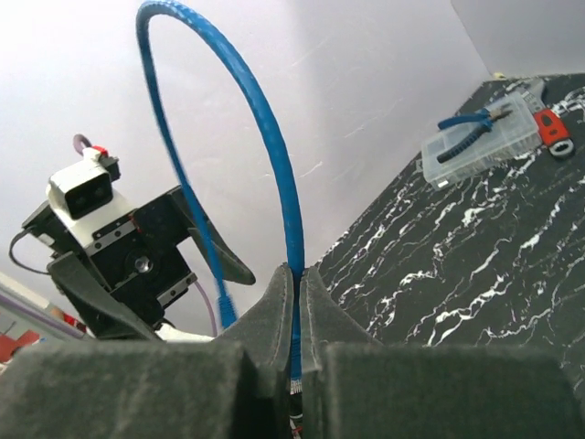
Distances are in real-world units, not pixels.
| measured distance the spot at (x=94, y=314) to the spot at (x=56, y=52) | 528 mm |
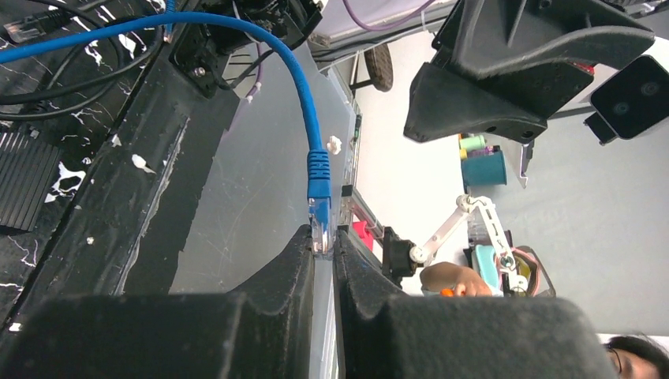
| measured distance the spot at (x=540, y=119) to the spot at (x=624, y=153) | 2821 mm |
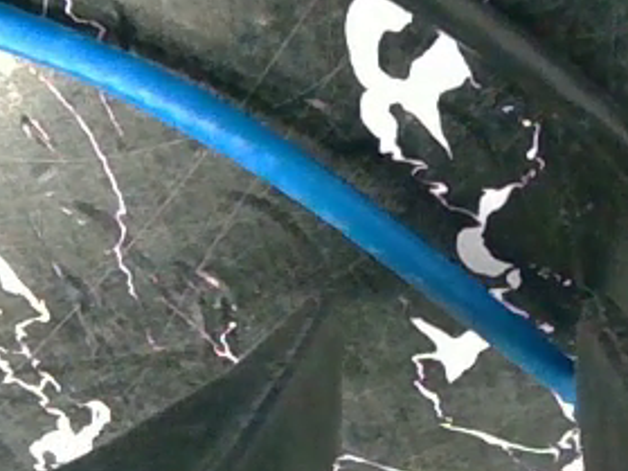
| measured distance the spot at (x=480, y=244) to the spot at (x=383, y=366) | 32 mm |
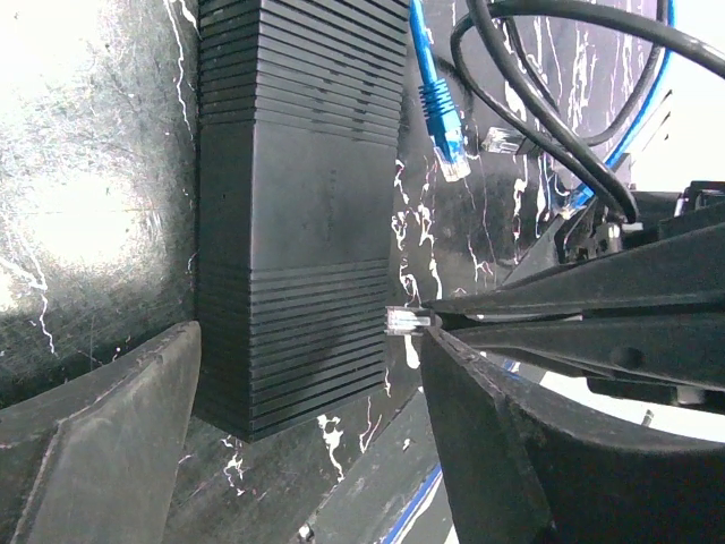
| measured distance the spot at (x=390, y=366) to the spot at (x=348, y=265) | 92 mm |
